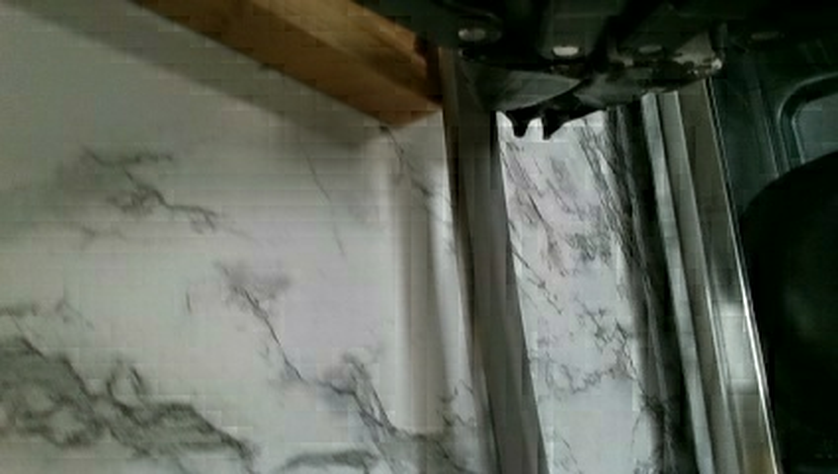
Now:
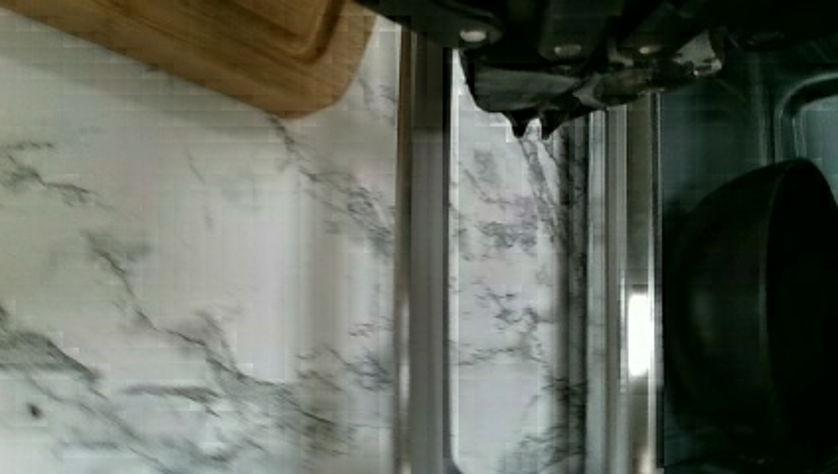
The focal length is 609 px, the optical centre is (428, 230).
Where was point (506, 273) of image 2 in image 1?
[595, 288]
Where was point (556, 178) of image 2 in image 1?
[615, 186]
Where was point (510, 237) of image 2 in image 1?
[592, 249]
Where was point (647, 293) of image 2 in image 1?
[737, 296]
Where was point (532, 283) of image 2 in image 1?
[616, 297]
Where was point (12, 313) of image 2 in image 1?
[153, 381]
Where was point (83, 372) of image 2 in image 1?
[236, 448]
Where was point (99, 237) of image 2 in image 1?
[234, 271]
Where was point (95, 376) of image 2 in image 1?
[249, 451]
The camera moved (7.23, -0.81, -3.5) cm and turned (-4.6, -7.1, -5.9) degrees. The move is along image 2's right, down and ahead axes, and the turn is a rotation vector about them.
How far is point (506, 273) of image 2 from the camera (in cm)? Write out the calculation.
Same point in image 1: (595, 288)
Lens distortion: small
Corrected for the turn = (595, 288) rotated by (4.6, 7.1, 5.9) degrees = (673, 262)
Disparity in x = 673 - 506 = 167 px
Pixels from centre = 673 - 428 = 245 px
Depth = (focal length × move right - pixels from centre × move ahead) / disparity = (609 × 7.23 - 245 × (-3.5)) / 167 = (4403.07 - (-857.5)) / 167 = 5260.57 / 167 = 31.5 cm
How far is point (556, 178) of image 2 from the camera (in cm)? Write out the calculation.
Same point in image 1: (615, 186)
Lens distortion: small
Corrected for the turn = (615, 186) rotated by (4.6, 7.1, 5.9) degrees = (710, 158)
Disparity in x = 710 - 556 = 154 px
Pixels from centre = 710 - 428 = 282 px
Depth = (focal length × move right - pixels from centre × move ahead) / disparity = (609 × 7.23 - 282 × (-3.5)) / 154 = (4403.07 - (-987)) / 154 = 5390.07 / 154 = 35.0 cm
